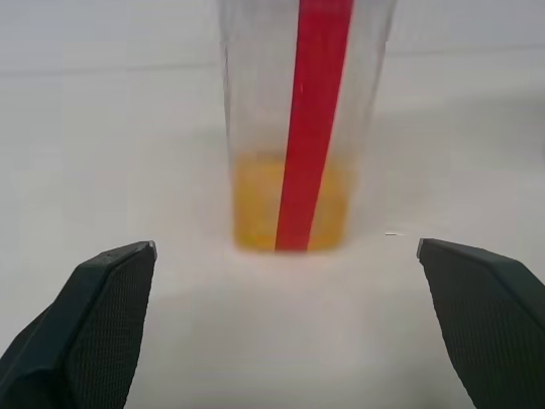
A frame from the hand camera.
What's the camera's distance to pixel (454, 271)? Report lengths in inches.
It's roughly 3.5 inches from the lens.
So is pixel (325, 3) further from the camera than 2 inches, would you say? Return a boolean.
True
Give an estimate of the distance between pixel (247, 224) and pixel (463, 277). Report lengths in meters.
The distance is about 0.091 meters.
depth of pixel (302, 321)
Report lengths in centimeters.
Estimated at 13.2 centimeters.
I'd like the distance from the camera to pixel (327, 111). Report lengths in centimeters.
12.0 centimeters from the camera.
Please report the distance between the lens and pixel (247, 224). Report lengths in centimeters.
Looks like 15.9 centimeters.
